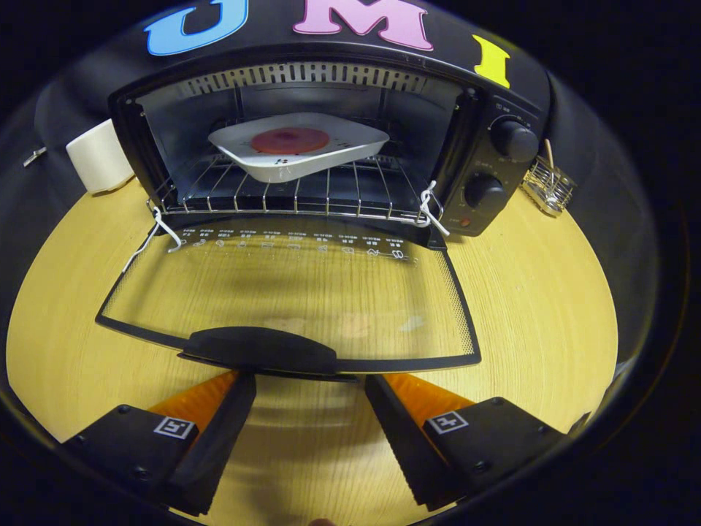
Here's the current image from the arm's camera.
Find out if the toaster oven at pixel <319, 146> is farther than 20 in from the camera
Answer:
no
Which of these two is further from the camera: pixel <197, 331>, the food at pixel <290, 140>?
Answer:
food at pixel <290, 140>
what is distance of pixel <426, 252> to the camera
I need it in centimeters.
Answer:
23.5
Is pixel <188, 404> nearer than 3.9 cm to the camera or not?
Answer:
no
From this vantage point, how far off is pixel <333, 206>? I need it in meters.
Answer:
0.196
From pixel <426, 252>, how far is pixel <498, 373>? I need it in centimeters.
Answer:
15.2
